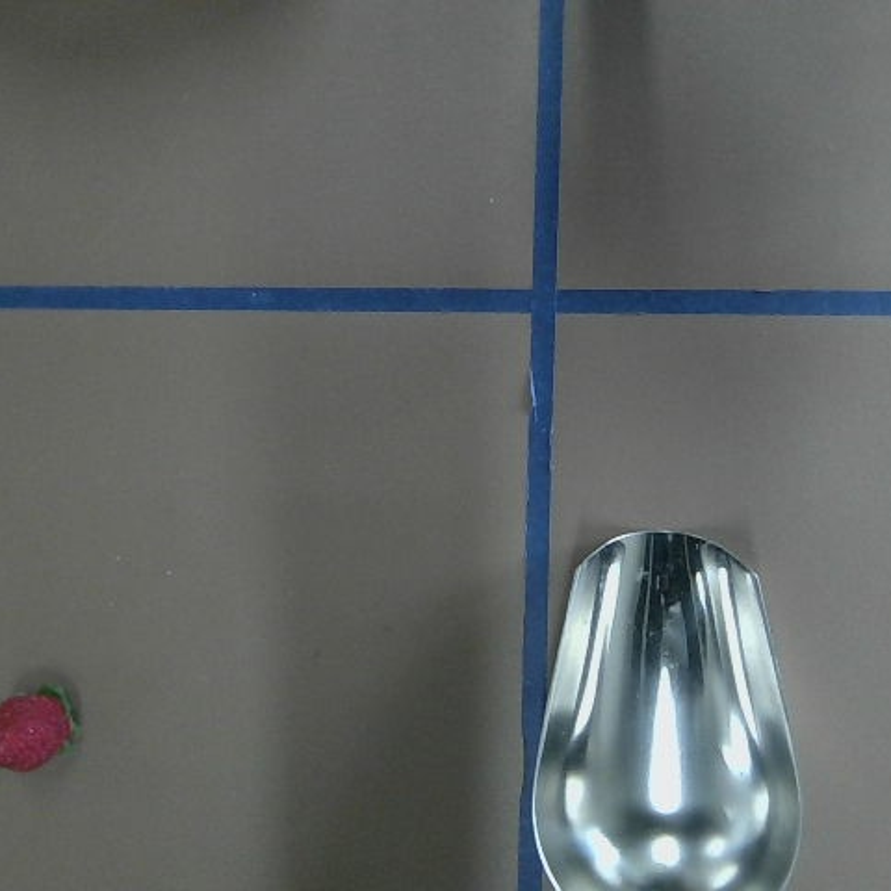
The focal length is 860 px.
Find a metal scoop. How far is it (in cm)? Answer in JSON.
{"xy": [661, 726], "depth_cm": 32.8}
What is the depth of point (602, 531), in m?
0.353
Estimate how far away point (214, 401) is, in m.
0.365
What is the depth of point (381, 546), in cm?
36.0
